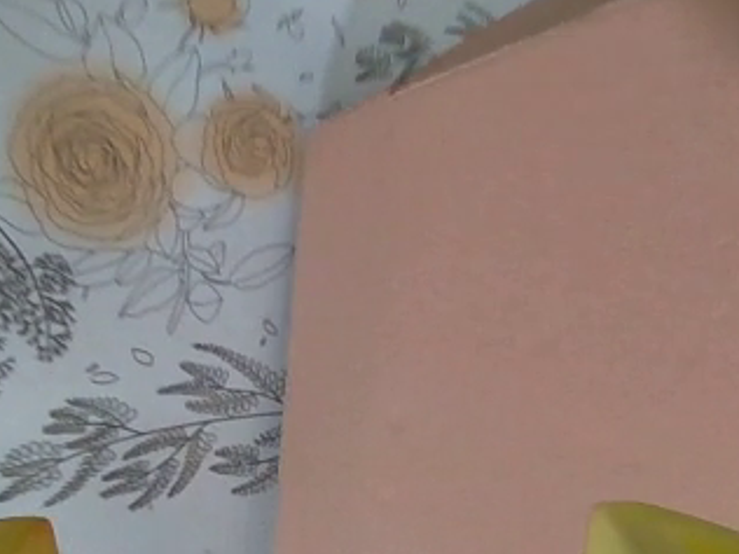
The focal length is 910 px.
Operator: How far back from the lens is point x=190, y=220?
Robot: 21.8 centimeters
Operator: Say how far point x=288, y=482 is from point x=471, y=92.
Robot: 9.8 centimeters
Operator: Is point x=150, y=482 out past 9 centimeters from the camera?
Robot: yes
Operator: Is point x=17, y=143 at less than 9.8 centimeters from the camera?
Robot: no
